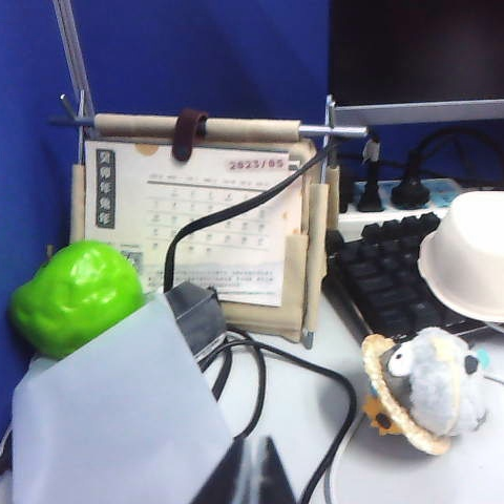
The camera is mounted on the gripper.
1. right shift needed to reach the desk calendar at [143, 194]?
No
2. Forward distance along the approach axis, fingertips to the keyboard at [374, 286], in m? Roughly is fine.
About 0.24 meters
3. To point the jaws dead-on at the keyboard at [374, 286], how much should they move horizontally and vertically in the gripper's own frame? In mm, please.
Right: 63 millimeters and down: 117 millimeters
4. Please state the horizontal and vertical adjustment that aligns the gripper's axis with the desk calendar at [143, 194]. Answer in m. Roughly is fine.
Left: 0.11 meters and down: 0.06 meters
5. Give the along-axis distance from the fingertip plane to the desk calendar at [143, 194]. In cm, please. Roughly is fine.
About 27 centimeters
